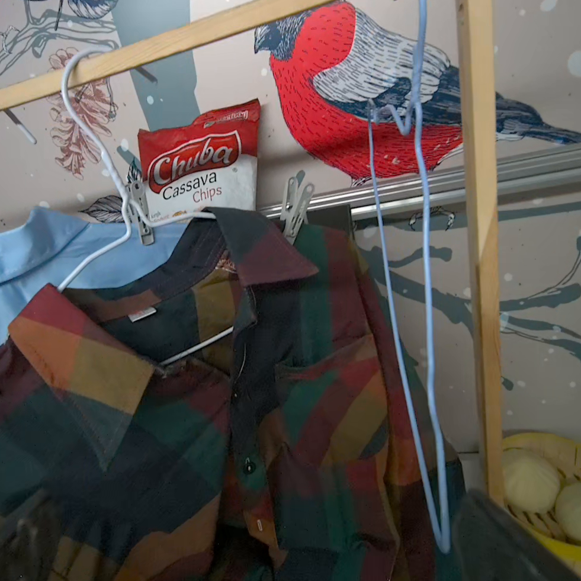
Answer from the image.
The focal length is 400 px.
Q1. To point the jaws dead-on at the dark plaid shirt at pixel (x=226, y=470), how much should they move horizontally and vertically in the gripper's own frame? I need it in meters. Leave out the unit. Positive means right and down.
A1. (-0.029, 0.234)

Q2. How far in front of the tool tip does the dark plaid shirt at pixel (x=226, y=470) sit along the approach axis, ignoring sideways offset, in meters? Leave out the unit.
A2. 0.205

